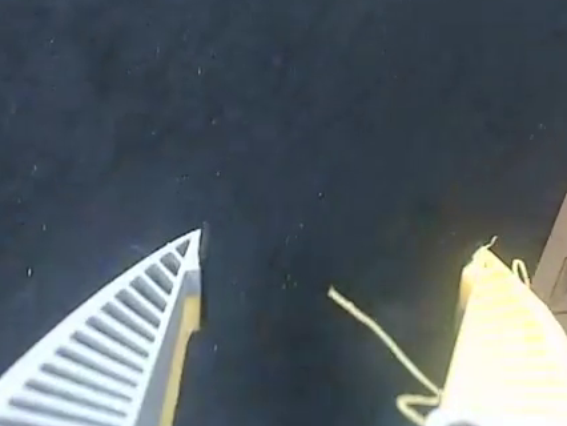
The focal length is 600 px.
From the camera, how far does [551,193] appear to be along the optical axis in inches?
9.06

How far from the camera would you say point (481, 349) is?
10.2 centimetres

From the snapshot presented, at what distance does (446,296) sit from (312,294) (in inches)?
1.89

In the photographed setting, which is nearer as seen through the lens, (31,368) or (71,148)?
(31,368)

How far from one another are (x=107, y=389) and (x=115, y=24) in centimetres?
15.0

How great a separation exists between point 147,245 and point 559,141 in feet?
0.528

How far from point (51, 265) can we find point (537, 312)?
140 mm

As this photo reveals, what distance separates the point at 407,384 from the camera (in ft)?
0.670

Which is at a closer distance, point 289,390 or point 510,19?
point 289,390

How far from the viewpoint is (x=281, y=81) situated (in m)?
0.215

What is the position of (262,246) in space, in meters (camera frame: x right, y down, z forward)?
(-0.007, 0.011, 0.202)

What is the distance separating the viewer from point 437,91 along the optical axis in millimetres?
228

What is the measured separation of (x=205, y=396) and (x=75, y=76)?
11.2 cm

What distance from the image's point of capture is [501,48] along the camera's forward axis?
9.38 inches

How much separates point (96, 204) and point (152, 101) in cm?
4.0

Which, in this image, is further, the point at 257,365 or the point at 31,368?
the point at 257,365

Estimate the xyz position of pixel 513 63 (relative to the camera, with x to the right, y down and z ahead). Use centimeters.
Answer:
(9.1, -5.9, 23.8)

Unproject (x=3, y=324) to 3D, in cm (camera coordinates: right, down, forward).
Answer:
(-8.3, 3.3, 18.1)

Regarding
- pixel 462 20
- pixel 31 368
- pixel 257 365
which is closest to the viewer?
pixel 31 368

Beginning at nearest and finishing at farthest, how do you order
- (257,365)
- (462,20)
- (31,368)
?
1. (31,368)
2. (257,365)
3. (462,20)

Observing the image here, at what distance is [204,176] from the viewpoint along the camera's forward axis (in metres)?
0.203

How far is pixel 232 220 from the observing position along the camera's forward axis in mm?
202

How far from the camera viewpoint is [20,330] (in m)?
0.182
